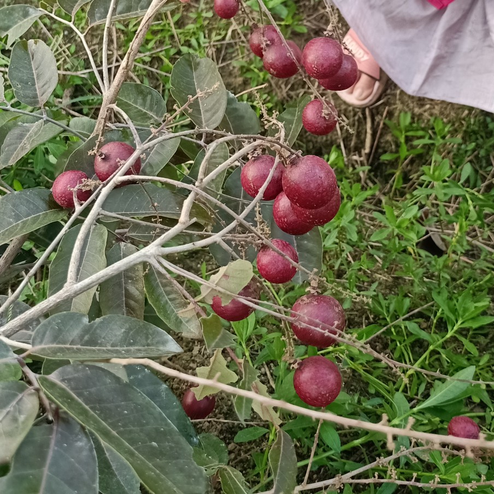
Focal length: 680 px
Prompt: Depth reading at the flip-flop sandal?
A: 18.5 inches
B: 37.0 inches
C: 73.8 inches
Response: B

